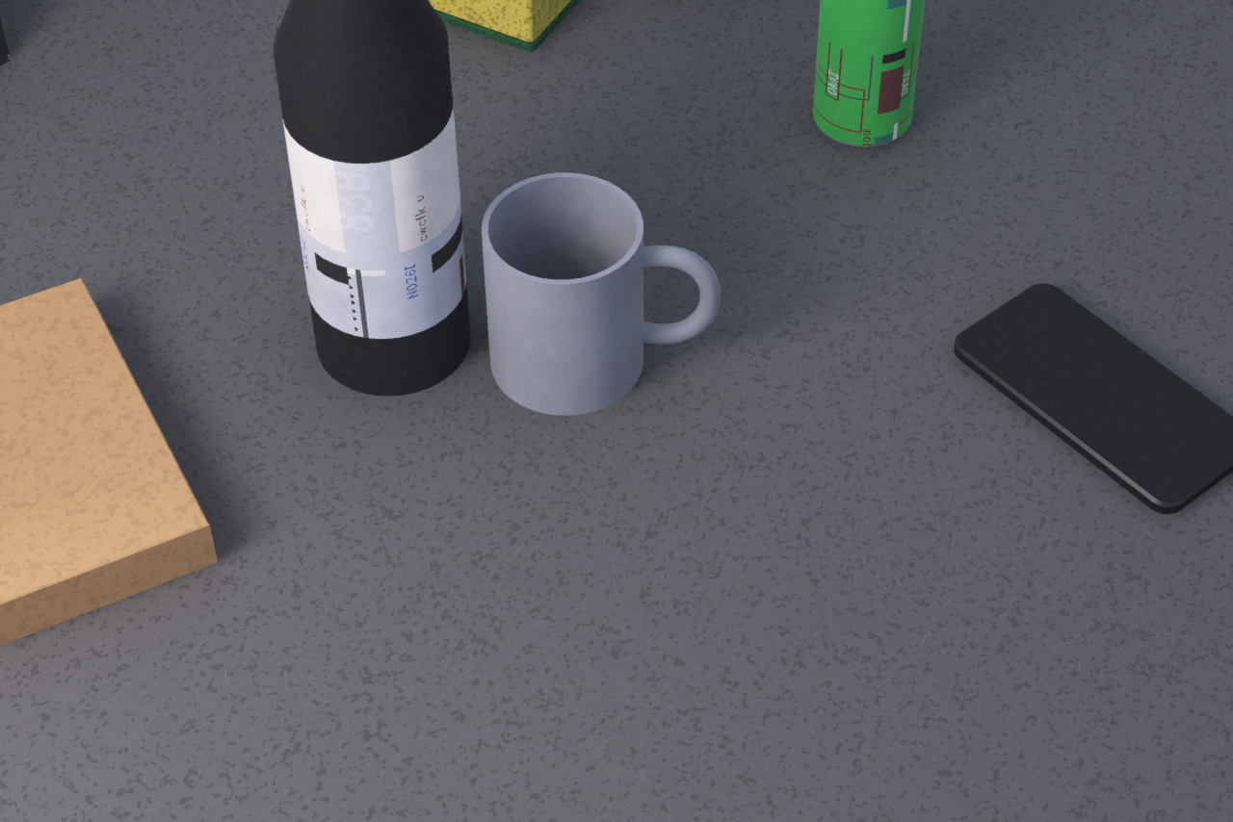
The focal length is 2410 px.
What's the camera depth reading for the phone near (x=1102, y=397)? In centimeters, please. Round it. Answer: 114 cm.
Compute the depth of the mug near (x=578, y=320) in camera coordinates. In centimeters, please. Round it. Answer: 110 cm.
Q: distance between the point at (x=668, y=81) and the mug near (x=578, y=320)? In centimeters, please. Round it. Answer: 26 cm.
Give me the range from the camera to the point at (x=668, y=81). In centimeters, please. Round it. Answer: 131 cm.
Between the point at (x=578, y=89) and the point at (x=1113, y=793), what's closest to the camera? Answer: The point at (x=1113, y=793).
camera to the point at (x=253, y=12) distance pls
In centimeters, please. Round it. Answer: 136 cm.
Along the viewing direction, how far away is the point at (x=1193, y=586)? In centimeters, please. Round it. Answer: 108 cm.
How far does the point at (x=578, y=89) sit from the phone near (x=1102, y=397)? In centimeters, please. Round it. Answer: 35 cm.
